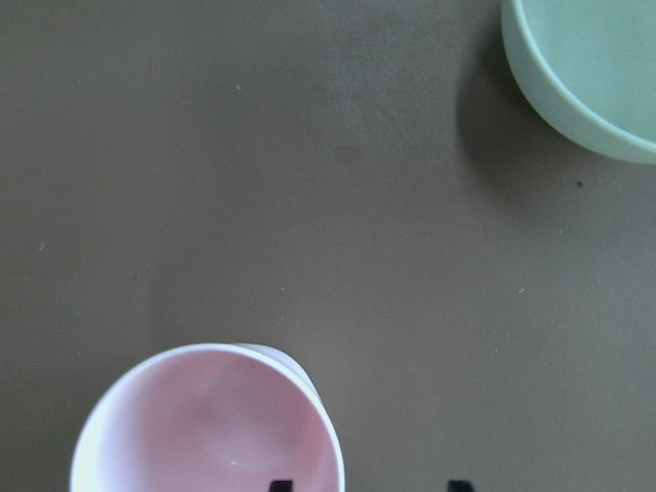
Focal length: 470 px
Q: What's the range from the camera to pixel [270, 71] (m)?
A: 0.231
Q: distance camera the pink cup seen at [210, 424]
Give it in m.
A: 0.213
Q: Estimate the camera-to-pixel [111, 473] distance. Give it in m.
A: 0.148
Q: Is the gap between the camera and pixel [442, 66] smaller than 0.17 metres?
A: nope
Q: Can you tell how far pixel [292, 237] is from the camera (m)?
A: 0.223
